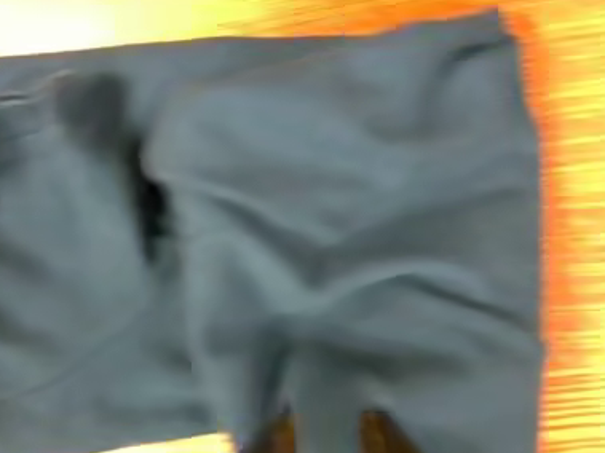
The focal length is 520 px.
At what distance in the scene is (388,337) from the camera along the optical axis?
24.0 centimetres

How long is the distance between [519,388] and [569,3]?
0.171m

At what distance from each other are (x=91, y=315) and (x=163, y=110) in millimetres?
114

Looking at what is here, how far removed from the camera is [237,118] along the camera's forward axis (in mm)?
231

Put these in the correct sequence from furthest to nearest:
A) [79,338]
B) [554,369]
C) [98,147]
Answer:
[79,338]
[98,147]
[554,369]

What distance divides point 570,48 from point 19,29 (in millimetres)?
260

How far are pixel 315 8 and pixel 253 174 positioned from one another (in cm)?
8.0

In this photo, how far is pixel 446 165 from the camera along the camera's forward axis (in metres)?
0.223

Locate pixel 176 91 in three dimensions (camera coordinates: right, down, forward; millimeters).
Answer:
(-58, -63, 247)

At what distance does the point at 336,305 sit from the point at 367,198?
0.052 metres

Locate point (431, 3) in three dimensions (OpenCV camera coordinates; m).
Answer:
(0.057, -0.097, 0.223)

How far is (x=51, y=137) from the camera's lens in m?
0.261

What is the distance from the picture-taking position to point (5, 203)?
0.920ft

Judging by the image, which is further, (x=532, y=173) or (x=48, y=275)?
(x=48, y=275)

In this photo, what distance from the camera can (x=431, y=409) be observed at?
0.778 ft

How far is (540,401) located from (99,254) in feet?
0.746

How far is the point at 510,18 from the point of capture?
21.7 centimetres

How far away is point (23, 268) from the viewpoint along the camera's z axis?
0.284 m

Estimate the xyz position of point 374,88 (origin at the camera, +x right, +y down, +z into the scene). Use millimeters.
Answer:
(31, -59, 221)

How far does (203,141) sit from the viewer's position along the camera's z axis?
235mm

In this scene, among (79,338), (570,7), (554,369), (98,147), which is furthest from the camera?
(79,338)

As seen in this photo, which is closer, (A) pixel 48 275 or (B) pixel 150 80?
(B) pixel 150 80
